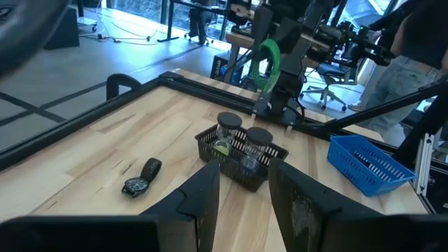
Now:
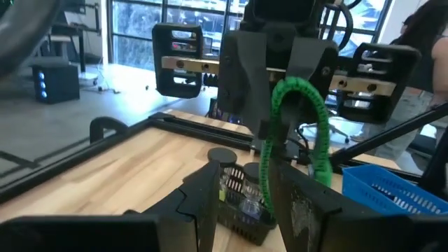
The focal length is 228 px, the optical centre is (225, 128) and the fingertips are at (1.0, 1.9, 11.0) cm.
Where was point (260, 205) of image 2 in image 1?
[257, 162]
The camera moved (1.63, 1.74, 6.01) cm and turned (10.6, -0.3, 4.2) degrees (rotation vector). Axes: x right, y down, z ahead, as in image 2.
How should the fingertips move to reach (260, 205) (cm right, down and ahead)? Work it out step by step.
In image 1: (257, 162)
Lens distortion: small
With the camera's turn undone = (257, 162) rotated by (-10.6, 0.3, -4.2) degrees = (264, 204)
Parallax in x = 264 - 260 = 4 px, too small to triangulate
Estimated depth ~ 34.0 cm
Right of the camera = (x - centre x) * depth / focal length = (260 - 225) * 34.0 / 228 = 5.2 cm
Down from the camera = (y - centre y) * depth / focal length = (205 - 128) * 34.0 / 228 = 11.5 cm
From the fingertips = (right, down, depth) - fingertips = (5.2, 11.5, 34.0) - (1.0, 1.9, 11.0) = (4.2, 9.6, 23.0) cm
If I closed now, would that point be between the fingertips? no
